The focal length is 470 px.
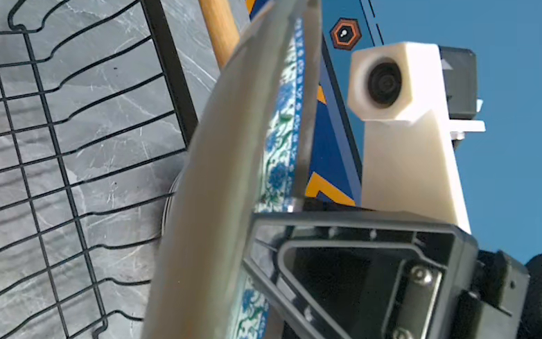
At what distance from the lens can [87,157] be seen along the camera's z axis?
41.2cm

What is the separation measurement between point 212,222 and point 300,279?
11.0 centimetres

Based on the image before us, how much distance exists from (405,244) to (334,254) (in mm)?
25

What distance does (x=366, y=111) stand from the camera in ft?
0.757

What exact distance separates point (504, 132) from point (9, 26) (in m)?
0.577

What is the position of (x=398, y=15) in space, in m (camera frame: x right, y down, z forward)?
(0.163, -0.200, 0.689)

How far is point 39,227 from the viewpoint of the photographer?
0.359 metres

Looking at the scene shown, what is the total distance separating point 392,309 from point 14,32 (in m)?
0.357

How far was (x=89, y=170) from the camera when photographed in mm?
411

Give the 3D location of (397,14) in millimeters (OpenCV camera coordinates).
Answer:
(162, -201, 689)

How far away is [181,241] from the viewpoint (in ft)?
0.276

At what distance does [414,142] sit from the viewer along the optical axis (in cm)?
21.8

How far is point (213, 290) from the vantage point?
0.080 metres

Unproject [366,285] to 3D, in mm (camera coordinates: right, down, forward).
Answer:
(31, 38, 186)

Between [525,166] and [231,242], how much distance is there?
0.633 metres

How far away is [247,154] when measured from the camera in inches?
3.54

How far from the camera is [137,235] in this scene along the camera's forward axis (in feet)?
1.475

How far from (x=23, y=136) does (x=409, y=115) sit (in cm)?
30.0
